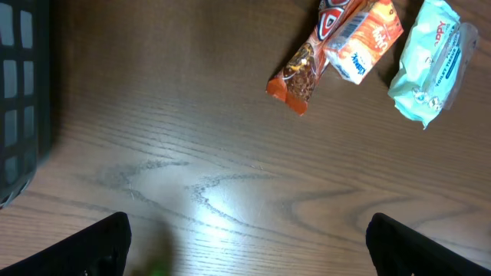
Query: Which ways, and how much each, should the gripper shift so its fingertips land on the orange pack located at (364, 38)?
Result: 110 mm right; 54 mm up; 181 mm forward
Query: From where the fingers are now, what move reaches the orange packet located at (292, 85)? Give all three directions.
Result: 46 mm right; 10 mm up; 178 mm forward
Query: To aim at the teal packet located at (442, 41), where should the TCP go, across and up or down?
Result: 199 mm right; 51 mm up
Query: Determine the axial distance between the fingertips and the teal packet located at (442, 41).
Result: 200 mm
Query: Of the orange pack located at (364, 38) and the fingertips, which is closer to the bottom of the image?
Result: the fingertips
